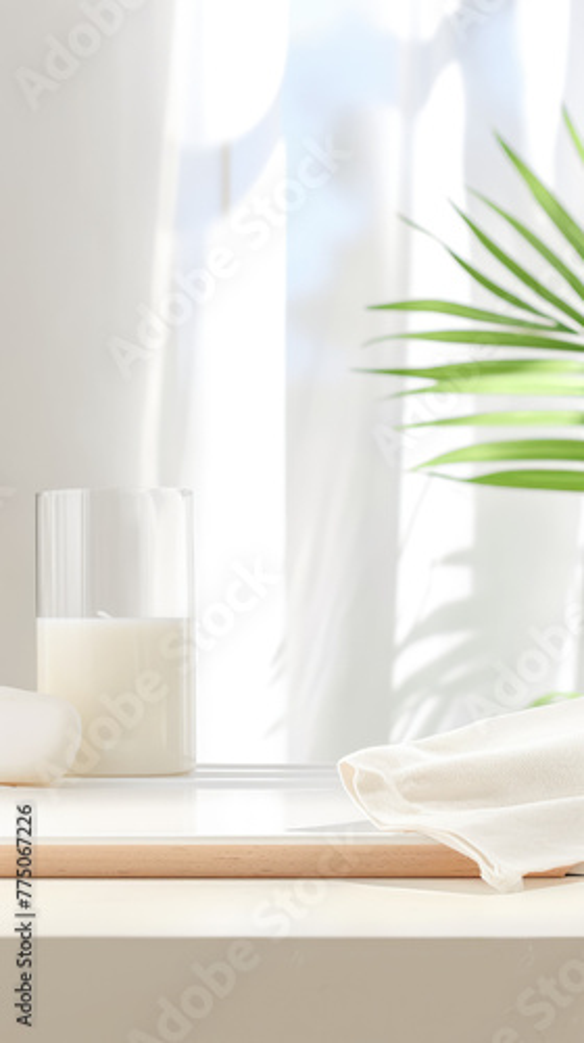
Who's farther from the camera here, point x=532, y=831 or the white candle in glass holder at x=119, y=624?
the white candle in glass holder at x=119, y=624
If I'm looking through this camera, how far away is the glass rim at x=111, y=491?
103.3 cm
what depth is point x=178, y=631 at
104.1 cm
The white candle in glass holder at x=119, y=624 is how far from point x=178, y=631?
3.2 cm
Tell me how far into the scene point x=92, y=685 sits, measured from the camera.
102.5 cm
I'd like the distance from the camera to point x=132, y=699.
102.4 cm
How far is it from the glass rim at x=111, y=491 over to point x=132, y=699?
10.5 cm
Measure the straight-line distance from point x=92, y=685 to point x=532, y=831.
30.6 cm
